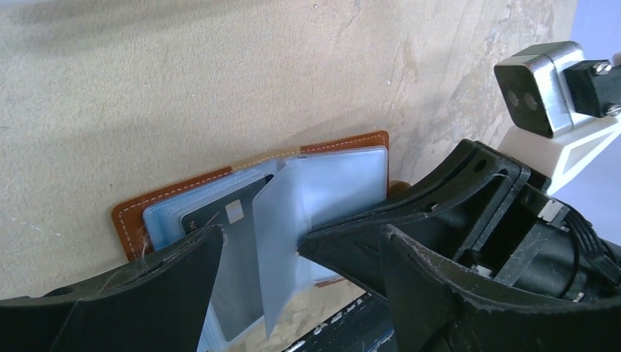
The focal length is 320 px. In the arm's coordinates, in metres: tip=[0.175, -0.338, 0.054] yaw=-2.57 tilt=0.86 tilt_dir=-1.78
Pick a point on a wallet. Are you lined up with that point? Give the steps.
Wallet: at (277, 196)
Where the gripper would land if lowered vertically: (261, 212)
Error right in the picture: about 0.010 m
Error up in the picture: about 0.007 m
Picture right, in the arm's axes = (cos(yaw), sin(yaw)) = (cos(-2.57), sin(-2.57)) = (-0.841, -0.541)
Picture up, in the arm's axes = (-sin(yaw), cos(yaw)) = (0.541, -0.841)
Move = error right * picture right + error up * picture up = 0.010 * (-0.841, -0.541) + 0.007 * (0.541, -0.841) = (-0.005, -0.011) m
Goal = tip + move = (0.175, -0.338) + (-0.005, -0.011) = (0.170, -0.349) m
Distance to move = sqrt((-0.005)^2 + (-0.011)^2) = 0.012 m
Lined up (within 0.02 m)? 0.012 < 0.02, so yes
